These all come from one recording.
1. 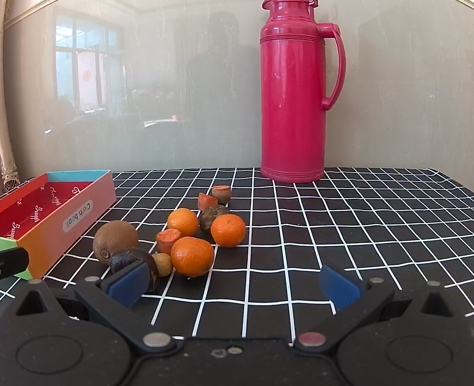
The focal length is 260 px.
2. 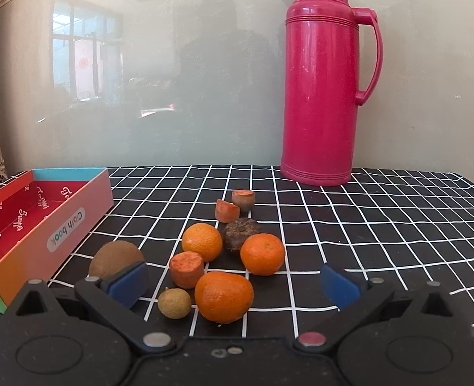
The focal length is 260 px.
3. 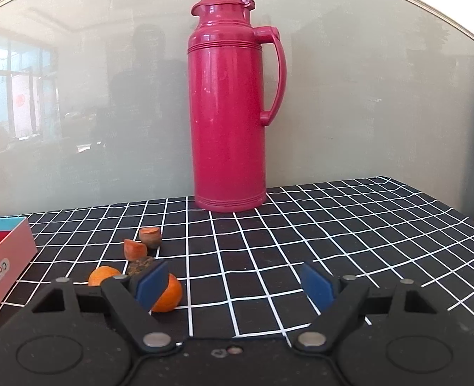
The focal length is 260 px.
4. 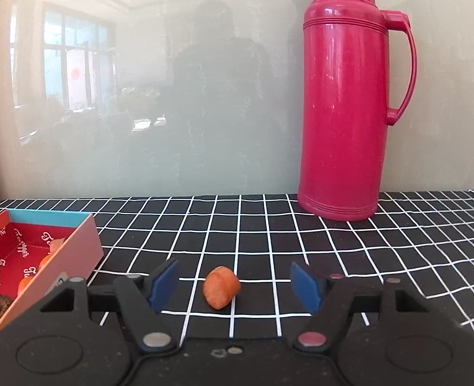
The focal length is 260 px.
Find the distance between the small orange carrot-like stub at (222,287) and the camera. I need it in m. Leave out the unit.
0.211

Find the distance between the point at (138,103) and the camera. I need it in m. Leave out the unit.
0.421

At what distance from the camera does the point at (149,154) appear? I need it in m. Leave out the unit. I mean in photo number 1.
0.618

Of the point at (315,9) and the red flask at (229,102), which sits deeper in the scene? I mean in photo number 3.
point at (315,9)

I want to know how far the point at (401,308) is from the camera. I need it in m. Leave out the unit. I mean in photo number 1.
0.071

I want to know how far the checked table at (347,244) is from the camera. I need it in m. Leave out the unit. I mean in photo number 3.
0.321

